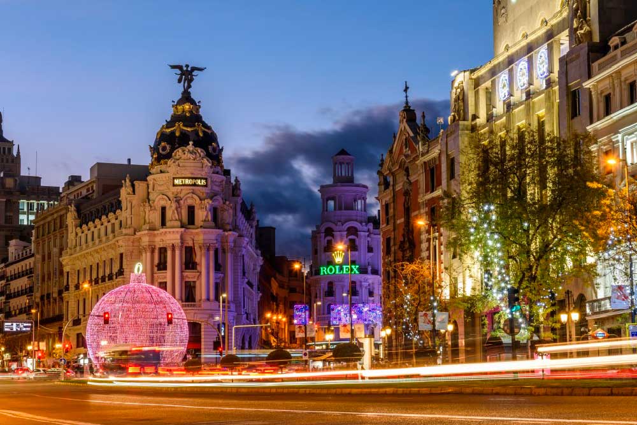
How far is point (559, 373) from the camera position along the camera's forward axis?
3766cm

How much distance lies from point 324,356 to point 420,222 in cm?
1105

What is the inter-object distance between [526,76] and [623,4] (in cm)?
978

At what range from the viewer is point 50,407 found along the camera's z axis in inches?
1248

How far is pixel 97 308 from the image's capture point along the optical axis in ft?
242

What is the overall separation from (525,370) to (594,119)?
1573 centimetres

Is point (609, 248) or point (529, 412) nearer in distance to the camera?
point (529, 412)

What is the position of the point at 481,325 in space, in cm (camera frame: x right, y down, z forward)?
(1091, 756, 6950)

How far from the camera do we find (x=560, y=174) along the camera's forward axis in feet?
159

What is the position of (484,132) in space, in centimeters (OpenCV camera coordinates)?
(1104, -534, 6900)

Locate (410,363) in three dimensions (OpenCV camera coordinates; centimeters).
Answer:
(578, 948, 6512)

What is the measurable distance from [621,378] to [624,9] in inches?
1129

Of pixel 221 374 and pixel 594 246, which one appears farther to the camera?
pixel 221 374

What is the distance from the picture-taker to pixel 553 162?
49062 mm

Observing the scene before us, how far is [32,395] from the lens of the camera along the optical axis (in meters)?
43.2

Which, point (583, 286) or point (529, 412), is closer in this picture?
point (529, 412)

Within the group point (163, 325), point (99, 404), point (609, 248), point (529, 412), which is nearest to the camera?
point (529, 412)

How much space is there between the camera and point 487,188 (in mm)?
50656

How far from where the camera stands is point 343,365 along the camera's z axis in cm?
6134

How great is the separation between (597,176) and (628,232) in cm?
779

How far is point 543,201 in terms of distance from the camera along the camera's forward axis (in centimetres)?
5012

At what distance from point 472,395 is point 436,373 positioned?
11714 mm

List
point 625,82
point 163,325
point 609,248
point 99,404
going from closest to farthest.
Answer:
point 99,404, point 609,248, point 625,82, point 163,325
